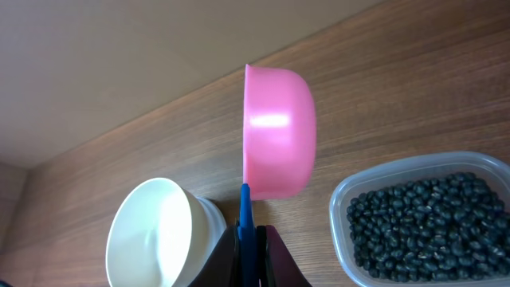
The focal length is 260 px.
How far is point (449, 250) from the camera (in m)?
0.224
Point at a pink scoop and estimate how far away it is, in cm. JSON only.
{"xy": [279, 131], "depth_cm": 10.8}
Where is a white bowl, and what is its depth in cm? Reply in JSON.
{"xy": [169, 226], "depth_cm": 42.3}
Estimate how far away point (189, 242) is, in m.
0.309
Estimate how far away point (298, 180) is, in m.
0.118
